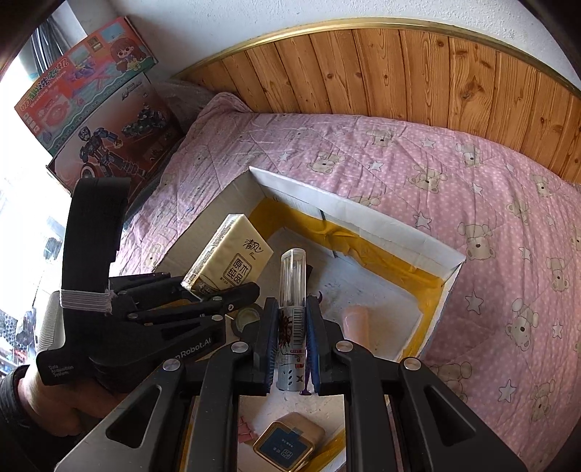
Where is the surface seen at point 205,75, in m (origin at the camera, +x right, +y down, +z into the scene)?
(-0.261, -0.526, 0.503)

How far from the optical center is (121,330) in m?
0.085

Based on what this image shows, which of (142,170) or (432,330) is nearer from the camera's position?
(432,330)

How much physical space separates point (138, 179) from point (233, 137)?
1.197ft

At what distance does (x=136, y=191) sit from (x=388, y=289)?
29.84 inches

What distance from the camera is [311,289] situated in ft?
0.876

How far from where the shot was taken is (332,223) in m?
0.211

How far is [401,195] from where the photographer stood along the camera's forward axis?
29.5 centimetres

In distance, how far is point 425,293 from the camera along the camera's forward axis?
7.13 inches

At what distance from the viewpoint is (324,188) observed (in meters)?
0.345

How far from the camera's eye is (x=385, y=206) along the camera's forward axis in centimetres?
29.5

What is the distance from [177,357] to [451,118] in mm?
542

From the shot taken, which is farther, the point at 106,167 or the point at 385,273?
the point at 106,167

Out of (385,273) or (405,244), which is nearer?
(405,244)

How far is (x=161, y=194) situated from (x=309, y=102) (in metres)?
0.450

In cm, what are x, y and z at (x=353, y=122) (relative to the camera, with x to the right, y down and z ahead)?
(13.6, -26.5, 41.4)

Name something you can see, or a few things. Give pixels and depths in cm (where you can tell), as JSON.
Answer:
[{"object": "gold tin", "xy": [289, 445]}, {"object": "pink bear quilt", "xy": [472, 203], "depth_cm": 24.5}, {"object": "clear cap", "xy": [292, 291]}]

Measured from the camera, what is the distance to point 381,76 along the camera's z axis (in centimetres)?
32.1
